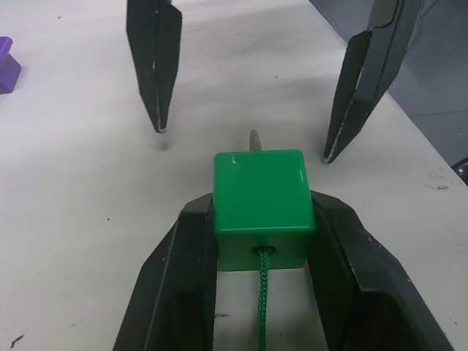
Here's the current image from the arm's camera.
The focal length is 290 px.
The bright green plastic cube less wide than 0.05 m? Return a boolean. True
If I'm looking through this camera, how far away is the bright green plastic cube? The camera is 0.081 m from the bright green plastic cube.
